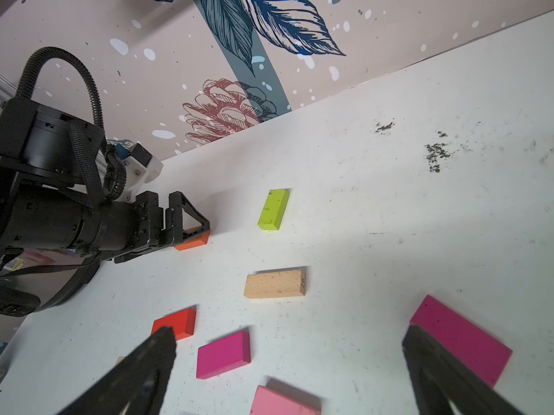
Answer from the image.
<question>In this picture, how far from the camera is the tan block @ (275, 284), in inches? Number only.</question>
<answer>10.9</answer>
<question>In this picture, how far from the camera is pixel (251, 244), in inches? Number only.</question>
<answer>13.7</answer>
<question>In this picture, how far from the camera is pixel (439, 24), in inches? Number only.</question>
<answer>15.2</answer>
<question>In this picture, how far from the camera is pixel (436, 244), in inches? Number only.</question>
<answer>9.0</answer>
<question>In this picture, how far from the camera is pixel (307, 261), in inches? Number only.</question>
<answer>11.4</answer>
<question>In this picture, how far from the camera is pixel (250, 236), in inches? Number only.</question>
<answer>14.1</answer>
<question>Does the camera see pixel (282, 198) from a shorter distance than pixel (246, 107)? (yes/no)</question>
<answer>Yes.</answer>
